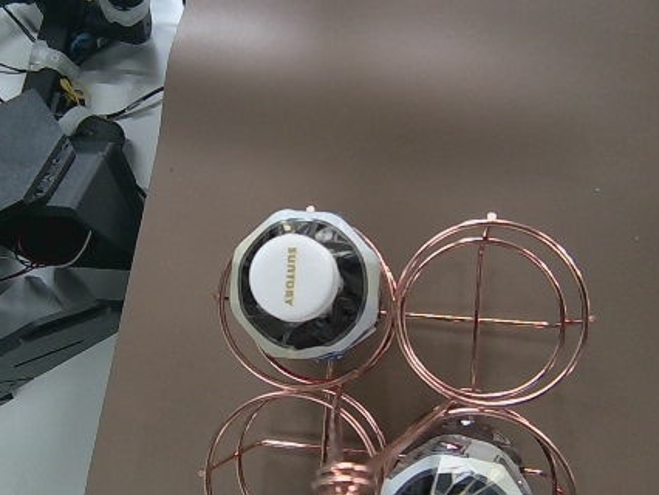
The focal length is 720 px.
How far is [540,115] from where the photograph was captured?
46.5 centimetres

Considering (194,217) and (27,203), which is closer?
(27,203)

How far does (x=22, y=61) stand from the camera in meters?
0.618

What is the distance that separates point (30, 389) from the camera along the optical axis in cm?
57.9

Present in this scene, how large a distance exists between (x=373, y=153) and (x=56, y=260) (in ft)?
0.824

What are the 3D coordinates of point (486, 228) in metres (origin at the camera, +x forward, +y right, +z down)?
(0.458, 0.097, -0.012)

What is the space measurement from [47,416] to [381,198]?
0.334 metres

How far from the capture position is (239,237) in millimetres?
473

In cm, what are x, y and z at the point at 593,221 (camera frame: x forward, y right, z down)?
(45.5, 16.0, -1.5)

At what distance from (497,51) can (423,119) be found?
0.204 feet

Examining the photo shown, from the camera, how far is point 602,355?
44.5 centimetres

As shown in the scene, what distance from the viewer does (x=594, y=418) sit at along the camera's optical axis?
17.36 inches

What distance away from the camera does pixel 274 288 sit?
0.310 m

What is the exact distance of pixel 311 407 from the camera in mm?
457

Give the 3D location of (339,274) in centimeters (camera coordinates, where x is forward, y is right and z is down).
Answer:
(31.5, 0.4, 1.2)

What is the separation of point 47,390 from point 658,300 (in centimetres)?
45.8

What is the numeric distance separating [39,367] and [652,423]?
416 mm

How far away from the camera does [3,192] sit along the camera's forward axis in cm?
44.8

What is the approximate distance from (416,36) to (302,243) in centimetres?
22.6

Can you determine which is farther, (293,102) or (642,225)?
(293,102)
